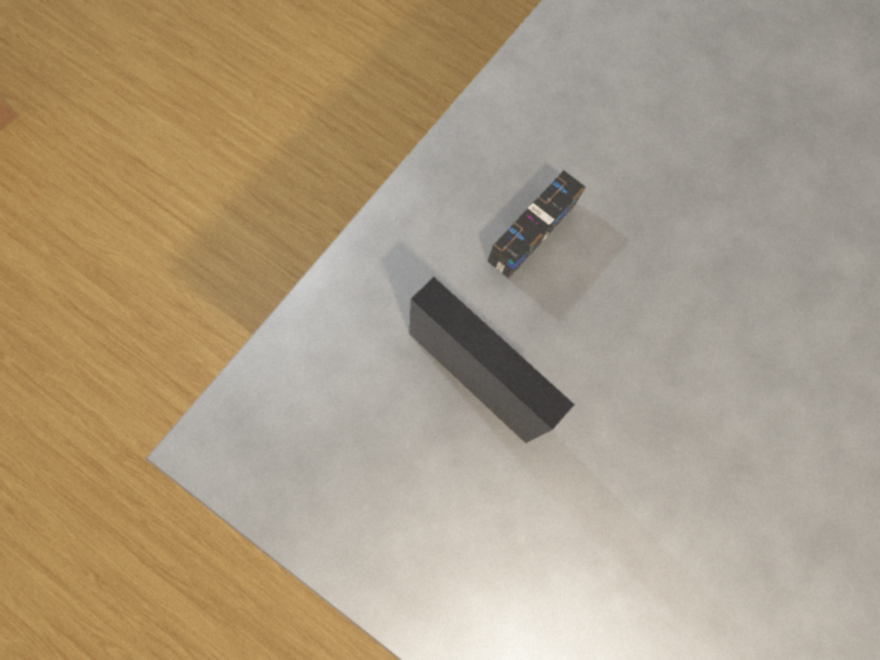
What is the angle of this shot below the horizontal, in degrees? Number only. 73
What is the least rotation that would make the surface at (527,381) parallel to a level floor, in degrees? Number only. 0
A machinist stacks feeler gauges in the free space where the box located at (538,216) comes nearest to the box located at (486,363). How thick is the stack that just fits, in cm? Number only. 7.5
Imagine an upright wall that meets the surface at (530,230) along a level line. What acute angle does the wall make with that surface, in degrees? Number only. 90
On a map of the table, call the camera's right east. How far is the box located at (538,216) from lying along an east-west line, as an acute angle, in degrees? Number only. 49
